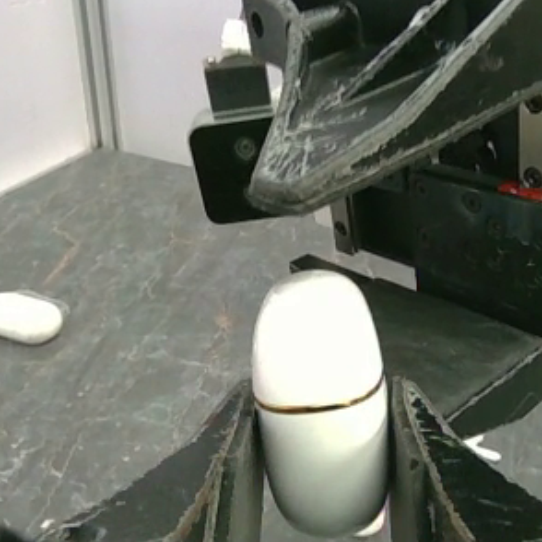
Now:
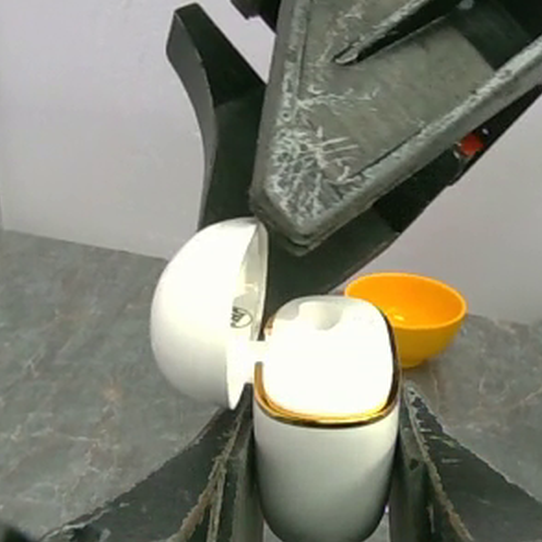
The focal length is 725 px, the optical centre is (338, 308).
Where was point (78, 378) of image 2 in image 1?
[191, 303]
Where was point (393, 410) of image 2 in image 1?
moved
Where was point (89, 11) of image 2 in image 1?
out of view
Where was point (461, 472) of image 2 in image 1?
on the gripper
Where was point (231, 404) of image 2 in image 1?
moved
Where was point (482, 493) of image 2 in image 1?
on the gripper
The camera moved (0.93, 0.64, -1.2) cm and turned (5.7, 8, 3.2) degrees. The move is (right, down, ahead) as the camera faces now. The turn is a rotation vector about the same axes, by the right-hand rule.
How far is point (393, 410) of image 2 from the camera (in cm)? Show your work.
Same point in image 1: it moved, so can't triangulate
Depth by eye ~ 10.8 cm
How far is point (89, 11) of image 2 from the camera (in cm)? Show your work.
Same point in image 1: out of view, so can't triangulate
Depth by eye ~ 78.9 cm
